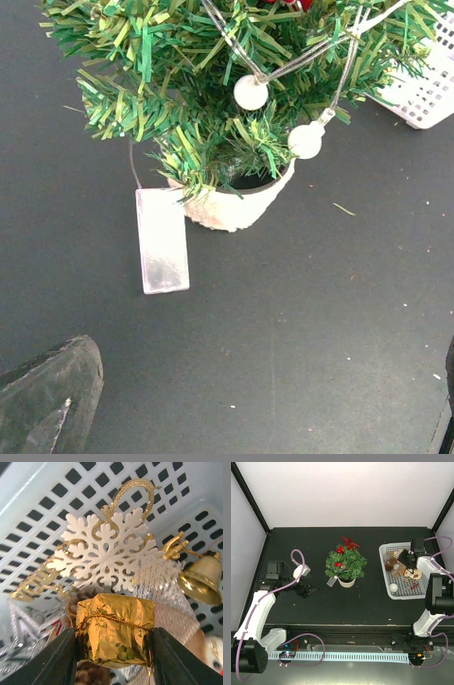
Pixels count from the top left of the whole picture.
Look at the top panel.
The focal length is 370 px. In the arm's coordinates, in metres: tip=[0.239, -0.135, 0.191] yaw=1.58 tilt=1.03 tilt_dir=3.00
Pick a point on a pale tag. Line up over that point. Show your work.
Pale tag: at (164, 241)
Going straight down, the gripper lands at: (209, 424)
Error right in the image: about -0.049 m
Error up in the image: about 0.118 m
Image right, in the arm's axes = (cos(yaw), sin(yaw)) = (cos(1.58), sin(1.58)) = (-0.009, 1.000)
Image up, in the arm's axes = (-sin(yaw), cos(yaw)) = (-1.000, -0.009)
Move = error right * image right + error up * image up = -0.049 * (-0.009, 1.000) + 0.118 * (-1.000, -0.009) = (-0.118, -0.050) m
New position = tip + move = (0.239, -0.135) + (-0.118, -0.050) = (0.121, -0.185) m
Distance to move = sqrt((-0.118)^2 + (-0.050)^2) = 0.128 m
Lined up before the move (within 0.02 m)? 0.128 >= 0.02, so no
